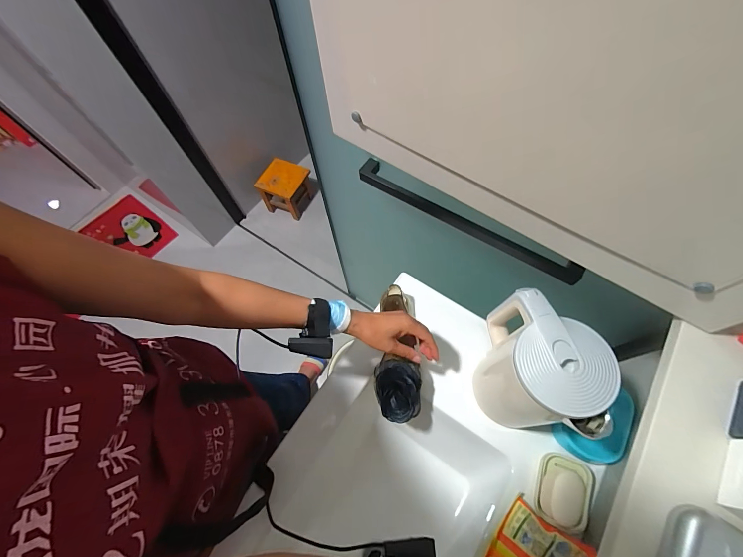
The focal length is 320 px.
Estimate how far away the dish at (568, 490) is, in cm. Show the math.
Opposite edges: (565, 455), (565, 532)
Actual size ~ 12.7 cm
Size in the image = 532 - 455 = 77 px
Distance = focal length * actual size / size in the image = 320 * 12.7 / 77 = 52.8 cm
